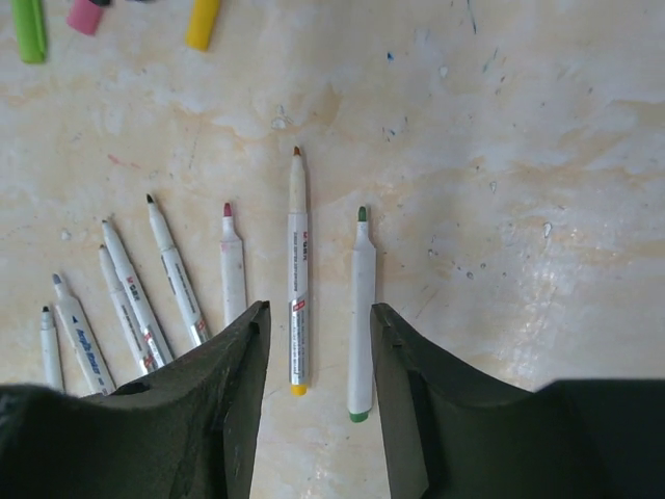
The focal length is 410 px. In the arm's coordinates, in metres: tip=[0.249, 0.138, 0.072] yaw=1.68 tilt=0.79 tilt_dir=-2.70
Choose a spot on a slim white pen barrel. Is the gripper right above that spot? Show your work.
Slim white pen barrel: at (364, 280)
Spot straight below the gripper: (359, 278)
Error right in the image ≈ 0.003 m
Error up in the image ≈ -0.001 m
Image right, in the arm's axes = (cos(yaw), sin(yaw)) = (cos(1.68), sin(1.68)) = (-0.109, 0.994)
Image up, in the arm's axes = (-sin(yaw), cos(yaw)) = (-0.994, -0.109)
Move = error right * image right + error up * image up = 0.003 * (-0.109, 0.994) + (-0.001) * (-0.994, -0.109) = (0.001, 0.003) m
Goal = tip + move = (0.249, 0.138) + (0.001, 0.003) = (0.250, 0.141) m
Length of the move = sqrt(0.001^2 + 0.003^2) = 0.003 m
Lined up (within 0.02 m)? 0.003 < 0.02, so yes
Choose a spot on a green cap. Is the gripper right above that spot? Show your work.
Green cap: at (24, 21)
Spot straight below the gripper: (359, 278)
Error right in the image ≈ -0.206 m
Error up in the image ≈ 0.142 m
Image right, in the arm's axes = (cos(yaw), sin(yaw)) = (cos(1.68), sin(1.68)) = (-0.109, 0.994)
Image up, in the arm's axes = (-sin(yaw), cos(yaw)) = (-0.994, -0.109)
Move = error right * image right + error up * image up = -0.206 * (-0.109, 0.994) + 0.142 * (-0.994, -0.109) = (-0.119, -0.220) m
Goal = tip + move = (0.249, 0.138) + (-0.119, -0.220) = (0.130, -0.082) m
Length of the move = sqrt((-0.119)^2 + (-0.220)^2) = 0.250 m
Lined up (within 0.02 m)? 0.250 >= 0.02, so no
